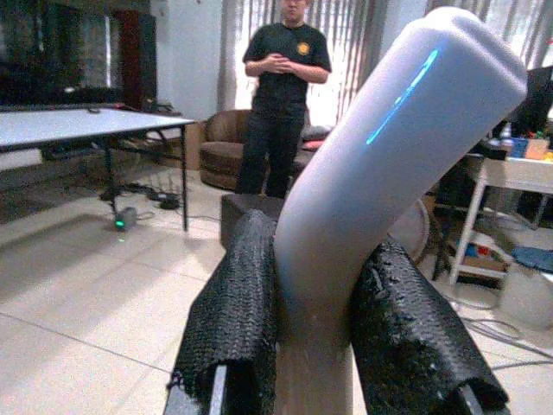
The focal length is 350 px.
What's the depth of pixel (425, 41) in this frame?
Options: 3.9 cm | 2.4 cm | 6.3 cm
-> 6.3 cm
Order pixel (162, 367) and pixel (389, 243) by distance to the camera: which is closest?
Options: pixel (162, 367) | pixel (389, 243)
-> pixel (389, 243)
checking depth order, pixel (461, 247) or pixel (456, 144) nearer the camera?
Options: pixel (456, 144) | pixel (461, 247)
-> pixel (456, 144)
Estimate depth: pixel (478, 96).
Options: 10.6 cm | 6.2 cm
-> 6.2 cm
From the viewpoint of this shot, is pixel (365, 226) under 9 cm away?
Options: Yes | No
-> Yes
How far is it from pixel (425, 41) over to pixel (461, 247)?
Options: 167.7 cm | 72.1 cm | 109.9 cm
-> 167.7 cm
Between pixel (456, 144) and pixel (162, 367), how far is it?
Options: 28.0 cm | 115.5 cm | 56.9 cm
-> 115.5 cm
